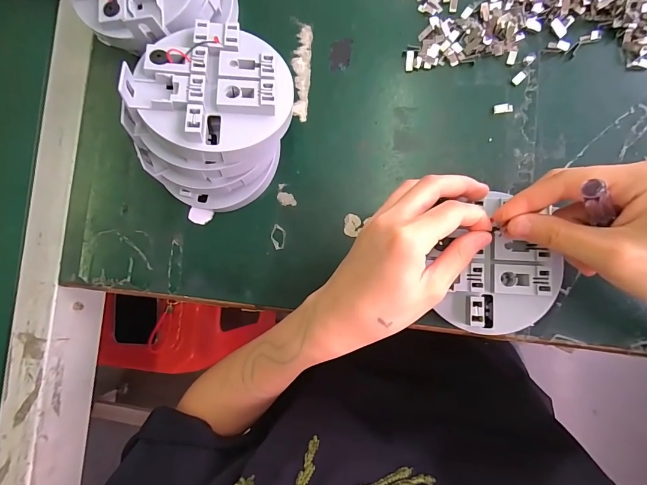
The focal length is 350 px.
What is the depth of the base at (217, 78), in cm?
23.1
